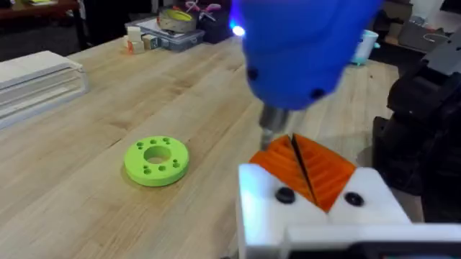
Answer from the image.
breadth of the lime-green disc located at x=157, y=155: 8 cm
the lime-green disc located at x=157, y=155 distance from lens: 39 cm
